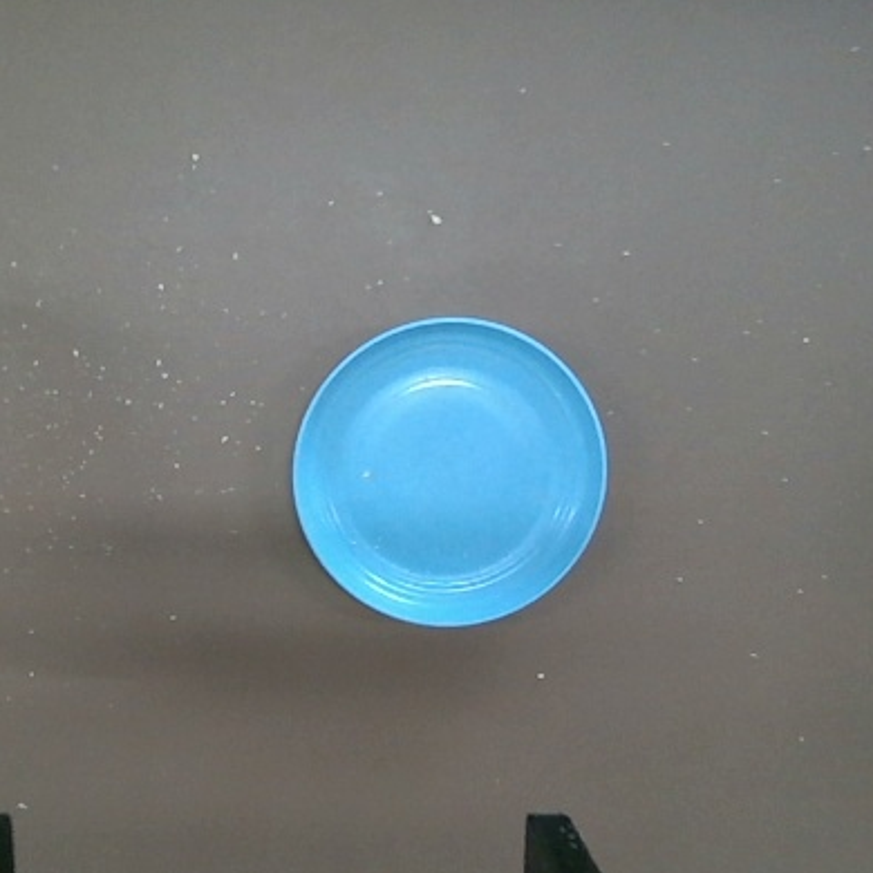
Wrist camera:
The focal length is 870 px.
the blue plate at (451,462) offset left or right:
3.5 inches right
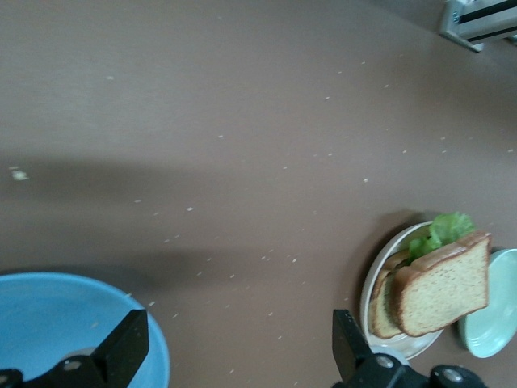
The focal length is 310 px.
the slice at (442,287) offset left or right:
8.9 inches right
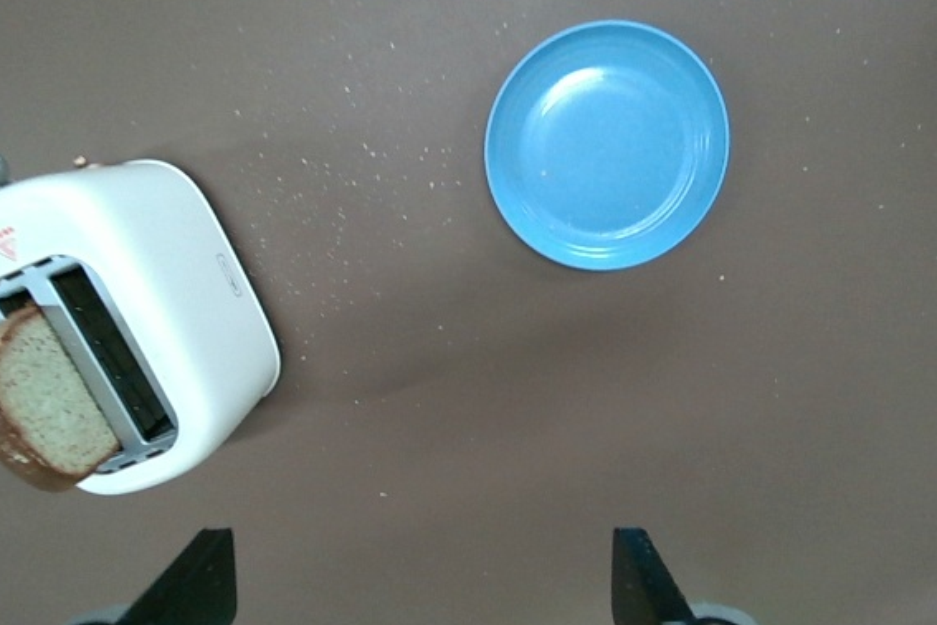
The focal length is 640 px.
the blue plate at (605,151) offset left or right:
4.9 inches right
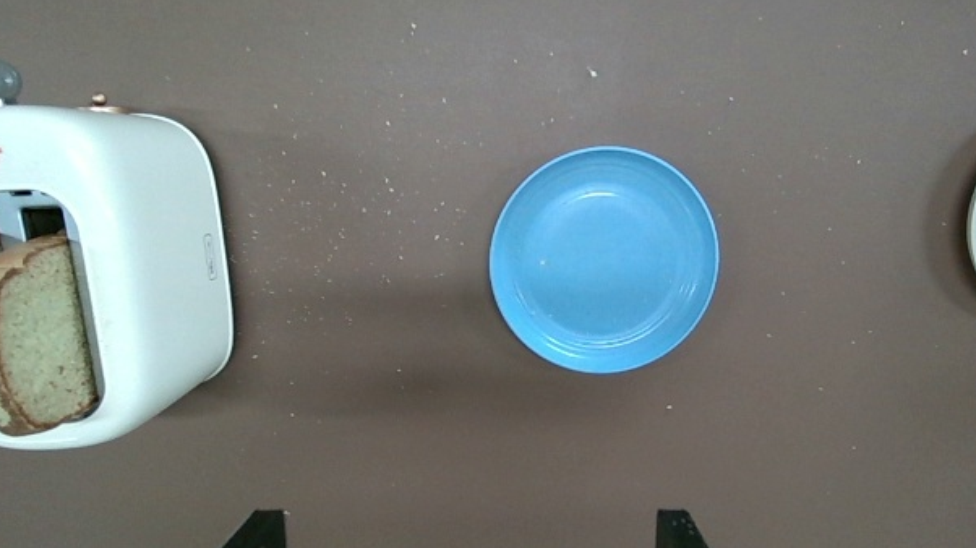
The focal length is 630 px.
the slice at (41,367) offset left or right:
10.4 inches left
